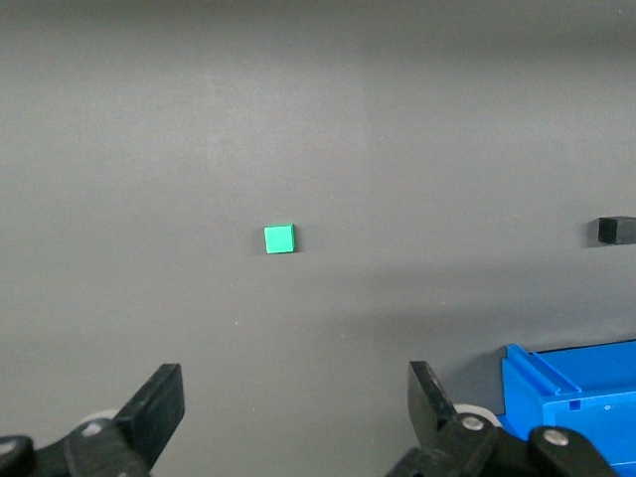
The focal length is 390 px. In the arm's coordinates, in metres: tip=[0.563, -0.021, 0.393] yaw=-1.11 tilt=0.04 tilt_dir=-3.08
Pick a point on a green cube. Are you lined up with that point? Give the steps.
Green cube: at (279, 236)
Going straight down, the gripper lands at: (318, 252)
Gap right in the image ≈ -0.051 m
Gap up in the image ≈ 0.028 m
Image right, in the arm's axes = (cos(yaw), sin(yaw)) = (cos(-1.11), sin(-1.11)) = (0.445, -0.896)
Image up, in the arm's axes = (-sin(yaw), cos(yaw)) = (0.896, 0.445)
Move = gap right × image right + gap up × image up = -0.051 × (0.445, -0.896) + 0.028 × (0.896, 0.445) = (0.002, 0.058) m
Target = tip + move = (0.563, -0.021) + (0.002, 0.058) = (0.565, 0.037) m
Length of the move = √(0.002² + 0.058²) = 0.058 m
Lined up (within 0.02 m)? 0.058 ≥ 0.02, so no
